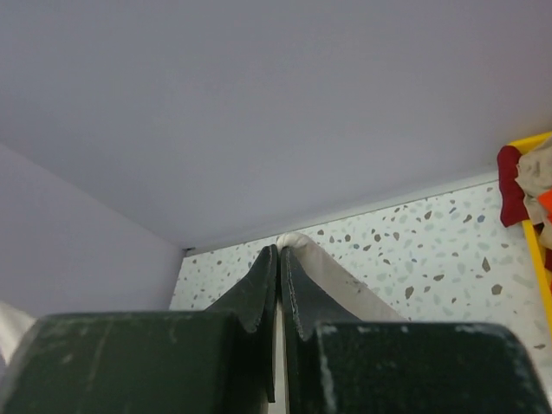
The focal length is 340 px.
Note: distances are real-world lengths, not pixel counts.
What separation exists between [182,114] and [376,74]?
0.350 metres

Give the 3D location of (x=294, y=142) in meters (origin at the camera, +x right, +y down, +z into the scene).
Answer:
(0.035, -0.124, 0.660)

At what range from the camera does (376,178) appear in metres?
0.718

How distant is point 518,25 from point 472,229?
333 mm

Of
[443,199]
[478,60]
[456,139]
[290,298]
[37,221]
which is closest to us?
[290,298]

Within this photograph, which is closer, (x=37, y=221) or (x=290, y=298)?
(x=290, y=298)

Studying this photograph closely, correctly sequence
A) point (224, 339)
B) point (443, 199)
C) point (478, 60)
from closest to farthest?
point (224, 339) < point (478, 60) < point (443, 199)

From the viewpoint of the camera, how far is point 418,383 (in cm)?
2.9

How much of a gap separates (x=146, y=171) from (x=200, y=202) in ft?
0.508

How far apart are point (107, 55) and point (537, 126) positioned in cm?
71.7

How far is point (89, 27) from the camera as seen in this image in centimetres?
51.2

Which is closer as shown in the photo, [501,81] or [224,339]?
[224,339]

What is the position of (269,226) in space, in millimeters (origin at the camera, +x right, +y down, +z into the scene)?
(-19, 53, 933)

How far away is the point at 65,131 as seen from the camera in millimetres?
718

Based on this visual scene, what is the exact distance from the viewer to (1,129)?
0.744 meters

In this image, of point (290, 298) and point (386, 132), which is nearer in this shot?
point (290, 298)

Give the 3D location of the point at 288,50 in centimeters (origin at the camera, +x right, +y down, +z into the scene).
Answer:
(1.8, -23.1, 50.4)

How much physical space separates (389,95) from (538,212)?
0.288 metres

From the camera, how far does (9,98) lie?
659 millimetres

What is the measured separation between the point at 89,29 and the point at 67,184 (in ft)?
1.676

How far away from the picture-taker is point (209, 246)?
1062mm

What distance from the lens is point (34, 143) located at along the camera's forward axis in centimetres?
76.8

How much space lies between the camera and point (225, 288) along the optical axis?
0.919 m
